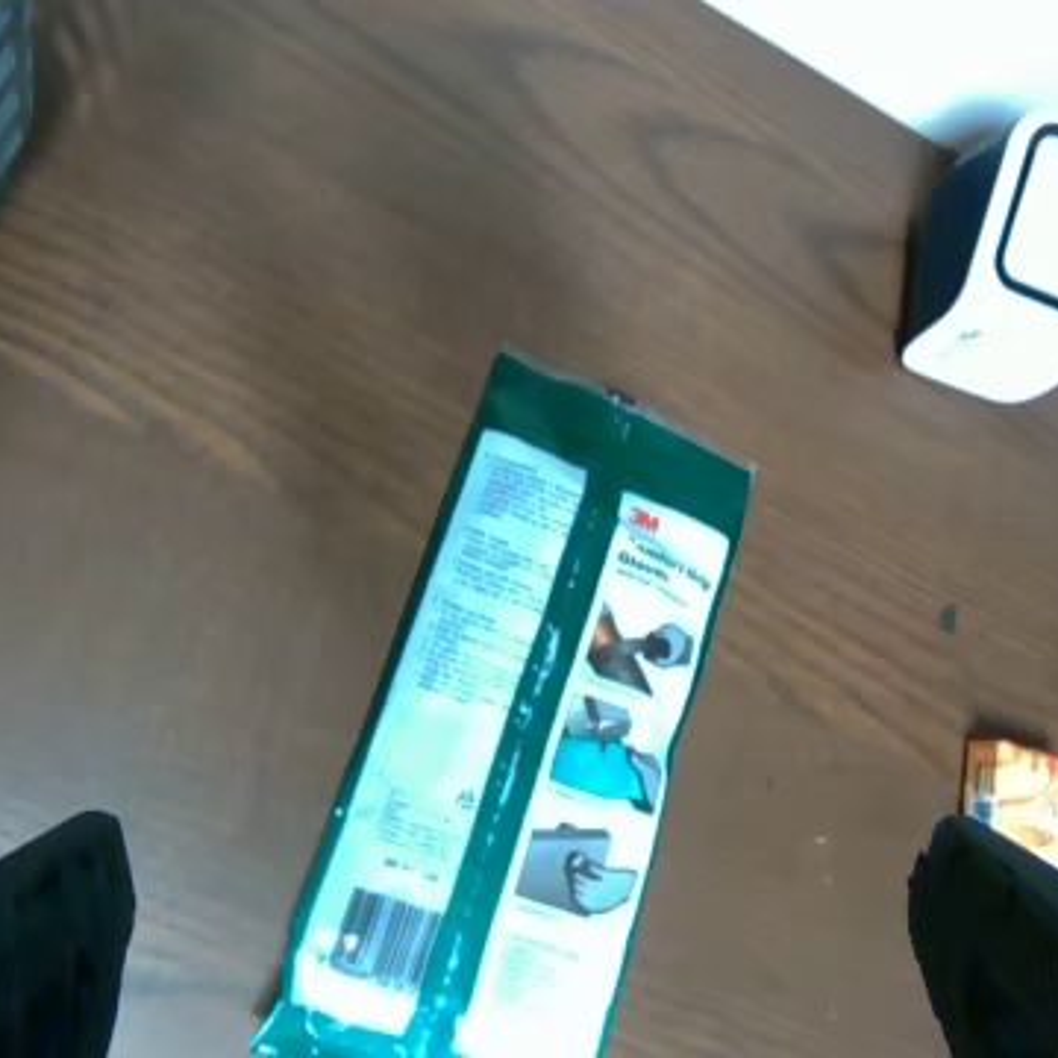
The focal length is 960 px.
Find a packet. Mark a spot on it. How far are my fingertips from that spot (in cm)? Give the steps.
Where the fingertips would meet: at (504, 868), depth ≈ 9.5 cm
Packet: at (471, 897), depth ≈ 37.3 cm
Forward = object depth − fingertip depth = 37.3 − 9.5 = 27.8 cm
Right of the fingertips ≈ -1.6 cm
Down from the fingertips ≈ 11.0 cm
Total distance = √(forward² + right² + down²) = √(27.8² + (-1.6)² + 11.0²) = 29.9 cm
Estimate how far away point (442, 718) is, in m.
0.385
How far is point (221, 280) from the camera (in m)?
0.406
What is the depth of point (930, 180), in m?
0.556
